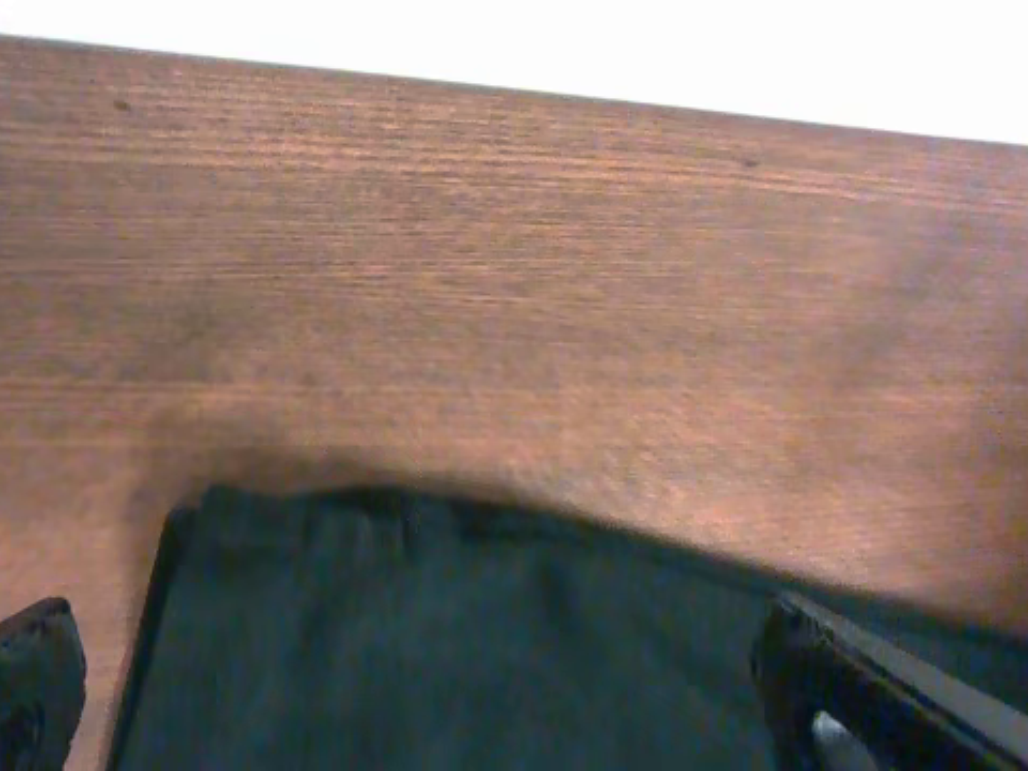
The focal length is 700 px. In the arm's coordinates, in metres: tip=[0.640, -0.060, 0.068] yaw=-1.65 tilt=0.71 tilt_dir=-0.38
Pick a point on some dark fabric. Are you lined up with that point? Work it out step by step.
Dark fabric: pixel (390, 628)
Spot straight below the gripper: (341, 593)
Offset right in the image ≈ 0.013 m
Offset up in the image ≈ -0.008 m
Image right, in the arm's axes = (cos(yaw), sin(yaw)) = (cos(-1.65), sin(-1.65)) = (-0.079, -0.997)
Image up, in the arm's axes = (-sin(yaw), cos(yaw)) = (0.997, -0.079)
Move = offset right * image right + offset up * image up = 0.013 * (-0.079, -0.997) + (-0.008) * (0.997, -0.079) = (-0.009, -0.012) m
Target = tip + move = (0.640, -0.060) + (-0.009, -0.012) = (0.631, -0.072) m
Length of the move = sqrt((-0.009)^2 + (-0.012)^2) = 0.015 m
Lined up (within 0.02 m)? 0.015 < 0.02, so yes
